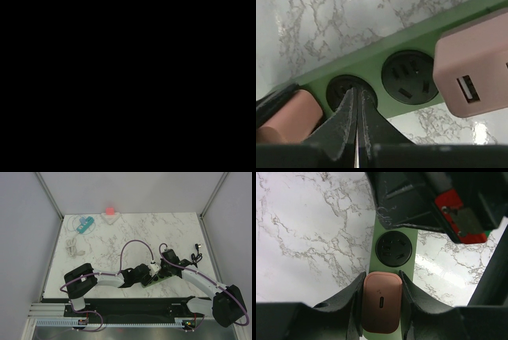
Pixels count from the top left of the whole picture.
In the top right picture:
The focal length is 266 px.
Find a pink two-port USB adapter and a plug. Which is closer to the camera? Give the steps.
Pink two-port USB adapter: pixel (494, 62), depth ≈ 10.6 cm
Plug: pixel (284, 116), depth ≈ 16.0 cm
Depths: 10.6 < 16.0
Closer: pink two-port USB adapter
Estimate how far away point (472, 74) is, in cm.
11.1
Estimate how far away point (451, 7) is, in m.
0.164
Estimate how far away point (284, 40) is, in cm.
21.3
